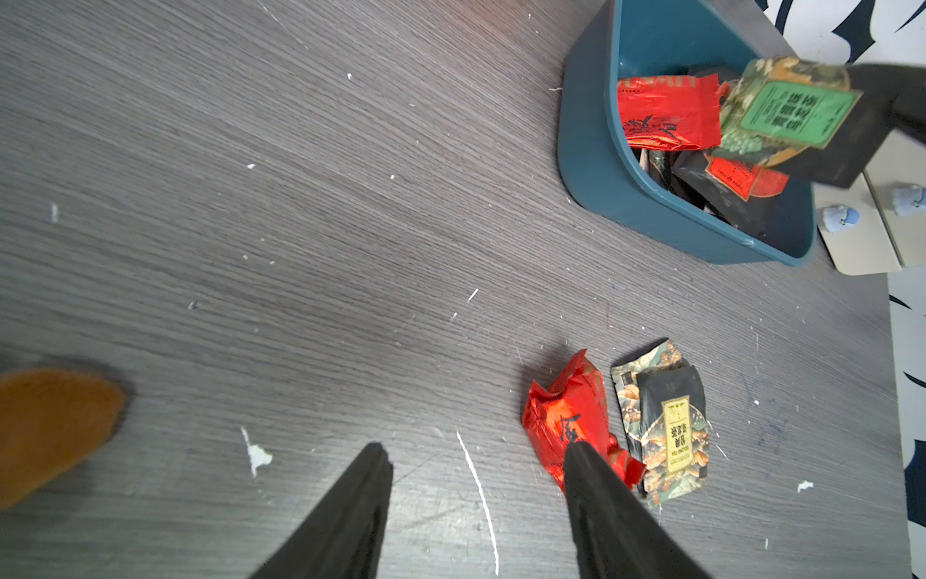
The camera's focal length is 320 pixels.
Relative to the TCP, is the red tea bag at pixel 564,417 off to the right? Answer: Yes.
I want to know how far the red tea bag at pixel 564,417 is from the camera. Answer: 186 mm, roughly.
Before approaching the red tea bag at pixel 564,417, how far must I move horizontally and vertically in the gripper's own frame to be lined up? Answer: Shift 55 mm right and 61 mm down.
